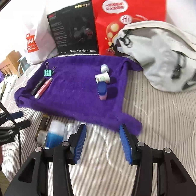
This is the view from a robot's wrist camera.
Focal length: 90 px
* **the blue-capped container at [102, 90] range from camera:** 194 mm
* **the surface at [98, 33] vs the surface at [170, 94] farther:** the surface at [98, 33]
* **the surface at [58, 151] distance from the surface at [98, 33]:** 345 mm
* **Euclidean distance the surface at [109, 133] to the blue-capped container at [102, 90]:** 90 mm
